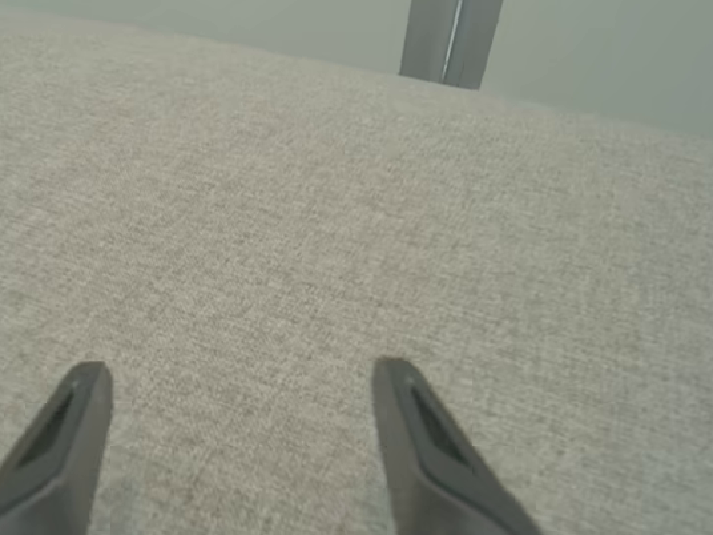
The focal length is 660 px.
From the camera, how far is the point at x=331, y=189? Measure in cm. Digits only.
20.4
I'd like the distance from the camera to the point at x=425, y=112. Measure in cm. Digits only.
26.6
Pick the nearer of the point at x=464, y=176 and the point at x=583, y=421.
point at x=583, y=421
How far does the point at x=33, y=341 lie from the point of view of this shot? Measure in cm. Digits only.
13.7
What's the z-distance of the point at x=197, y=226 from the camera? Measure in cm. Digits only.
17.9
Camera-to-point at x=177, y=128 range? Measure in cm. Digits only.
22.5
